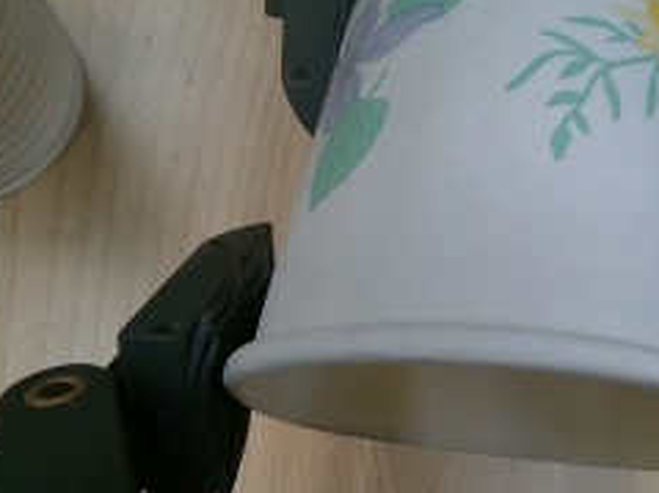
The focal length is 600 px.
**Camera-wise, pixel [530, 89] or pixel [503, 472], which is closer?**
pixel [530, 89]

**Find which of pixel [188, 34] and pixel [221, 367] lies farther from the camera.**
pixel [188, 34]

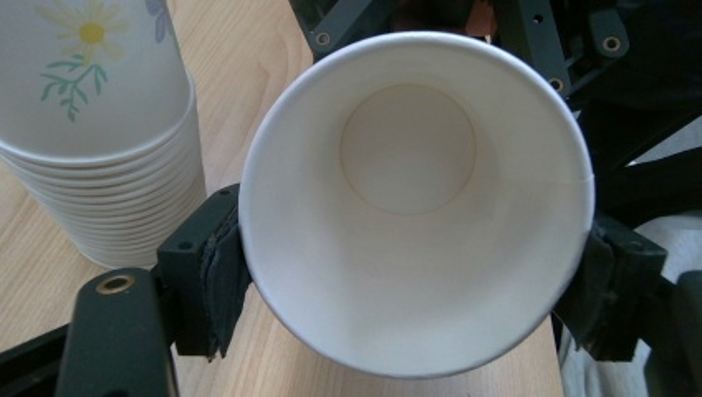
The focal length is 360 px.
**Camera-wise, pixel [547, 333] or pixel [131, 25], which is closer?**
pixel [131, 25]

